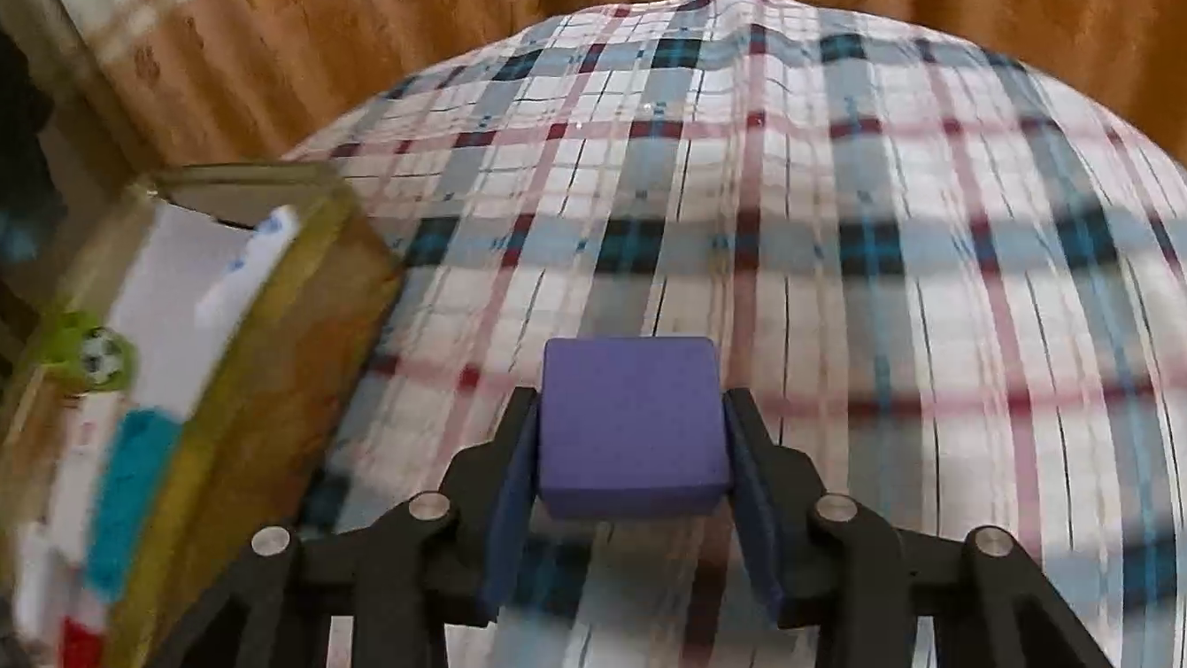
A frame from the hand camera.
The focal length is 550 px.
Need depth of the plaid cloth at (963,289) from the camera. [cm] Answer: 14.4 cm.
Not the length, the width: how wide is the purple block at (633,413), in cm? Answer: 3.7 cm.
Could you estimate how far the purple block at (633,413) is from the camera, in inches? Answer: 4.3 in.
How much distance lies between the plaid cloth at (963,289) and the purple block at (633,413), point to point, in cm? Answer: 10.9 cm.
